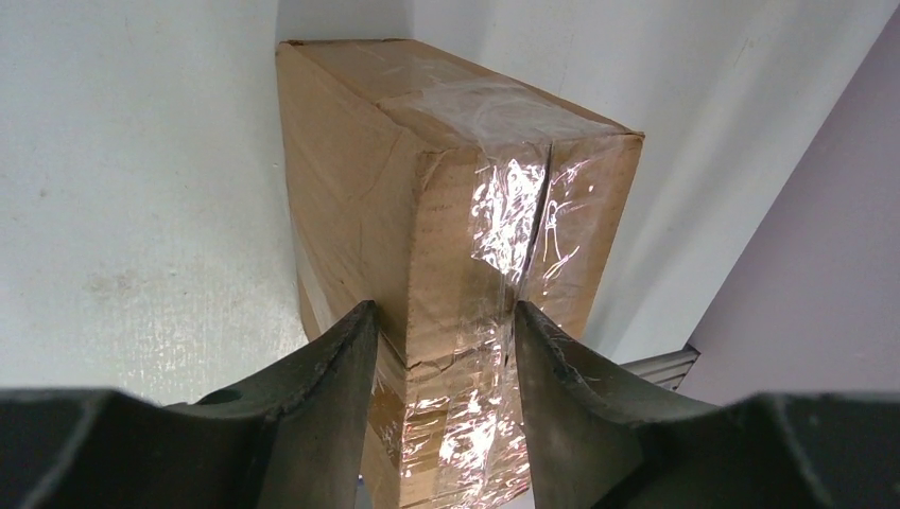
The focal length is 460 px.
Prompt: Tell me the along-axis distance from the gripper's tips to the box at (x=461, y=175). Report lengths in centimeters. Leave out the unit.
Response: 0.6

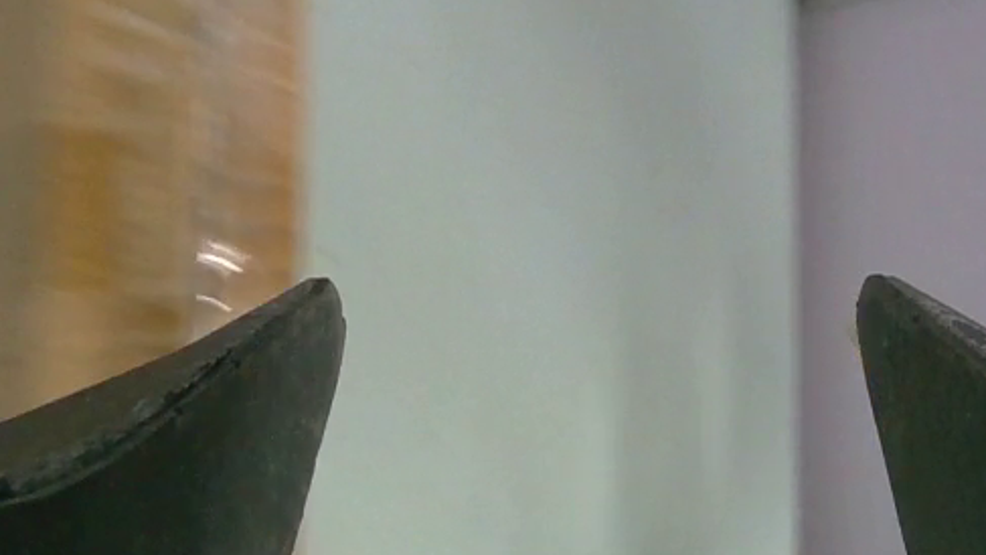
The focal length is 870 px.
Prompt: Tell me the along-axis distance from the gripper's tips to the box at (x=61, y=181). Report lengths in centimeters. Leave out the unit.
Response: 5.8

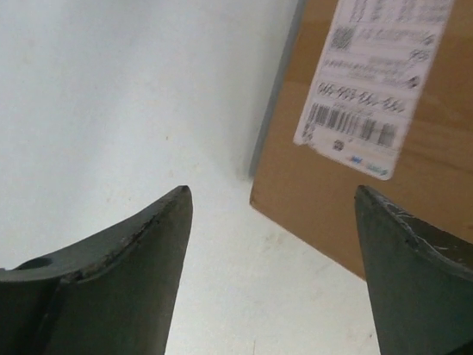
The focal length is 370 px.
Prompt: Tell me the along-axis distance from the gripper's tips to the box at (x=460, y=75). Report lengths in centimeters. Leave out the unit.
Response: 4.5

